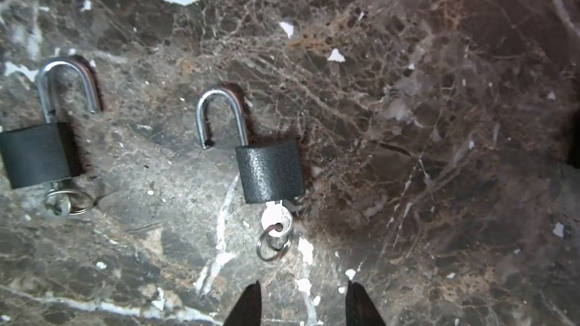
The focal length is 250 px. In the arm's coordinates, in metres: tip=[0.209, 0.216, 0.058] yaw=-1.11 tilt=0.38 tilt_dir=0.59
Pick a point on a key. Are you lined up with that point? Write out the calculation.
Key: pixel (277, 220)
Spot straight below the gripper: (303, 242)
Gap right in the picture ≈ -0.014 m
Gap up in the picture ≈ 0.012 m
Picture right, in the arm's axes = (cos(yaw), sin(yaw)) = (cos(-1.11), sin(-1.11)) = (0.445, -0.896)
Picture up, in the arm's axes = (-sin(yaw), cos(yaw)) = (0.896, 0.445)
Move = gap right × picture right + gap up × picture up = -0.014 × (0.445, -0.896) + 0.012 × (0.896, 0.445) = (0.005, 0.018) m
New position = tip + move = (0.209, 0.216) + (0.005, 0.018) = (0.214, 0.234) m
Length of the move = √(0.005² + 0.018²) = 0.019 m
Lined up (within 0.02 m)? 0.019 < 0.02, so yes
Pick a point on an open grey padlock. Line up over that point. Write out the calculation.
Open grey padlock: pixel (270, 173)
Spot straight below the gripper: (303, 242)
Gap right in the picture ≈ -0.016 m
Gap up in the picture ≈ 0.039 m
Picture right, in the arm's axes = (cos(yaw), sin(yaw)) = (cos(-1.11), sin(-1.11)) = (0.445, -0.896)
Picture up, in the arm's axes = (-sin(yaw), cos(yaw)) = (0.896, 0.445)
Move = gap right × picture right + gap up × picture up = -0.016 × (0.445, -0.896) + 0.039 × (0.896, 0.445) = (0.028, 0.032) m
New position = tip + move = (0.209, 0.216) + (0.028, 0.032) = (0.237, 0.248) m
Length of the move = √(0.028² + 0.032²) = 0.043 m
Lined up already (within 0.02 m)? 0.043 ≥ 0.02, so no
